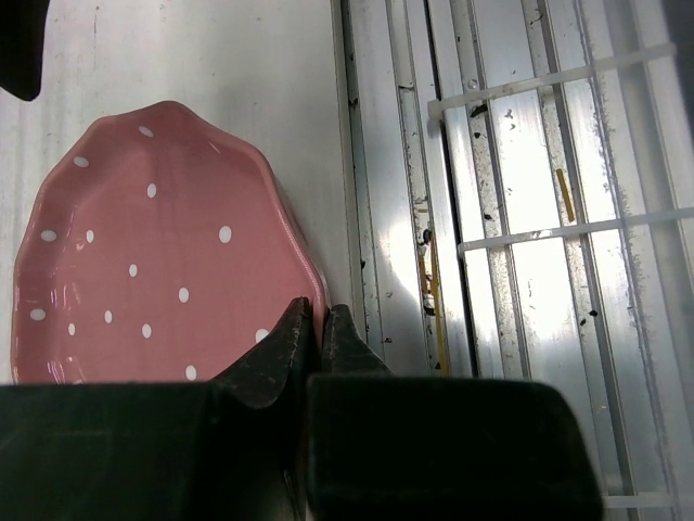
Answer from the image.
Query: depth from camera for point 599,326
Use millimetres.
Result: Approximately 163 millimetres.
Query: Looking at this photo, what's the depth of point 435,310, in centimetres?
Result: Its depth is about 19 centimetres.
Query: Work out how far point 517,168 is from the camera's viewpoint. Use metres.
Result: It's about 0.18 metres away.
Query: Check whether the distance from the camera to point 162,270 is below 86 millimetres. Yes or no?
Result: No.
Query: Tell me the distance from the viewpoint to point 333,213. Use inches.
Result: 8 inches, roughly.
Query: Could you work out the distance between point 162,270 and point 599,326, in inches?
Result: Approximately 7 inches.
